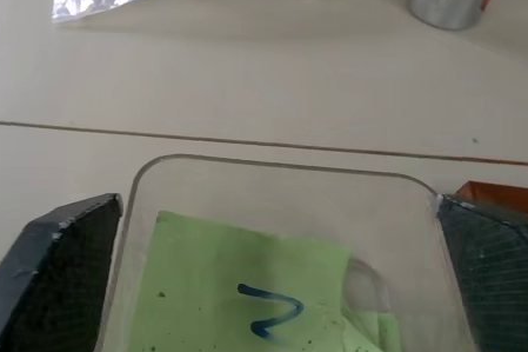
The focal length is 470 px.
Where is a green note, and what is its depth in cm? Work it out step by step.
Location: (211, 277)
Endpoints: (141, 286), (343, 323)
Size in pixels = sqrt((343 - 141)^2 + (323 - 286)^2) = 205 px
Physical size: about 6.7 cm
Depth = focal length * physical size / size in pixels = 470 * 6.7 / 205 = 15.4 cm
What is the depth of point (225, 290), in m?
0.152
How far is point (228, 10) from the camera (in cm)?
30.4
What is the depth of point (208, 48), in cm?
28.3
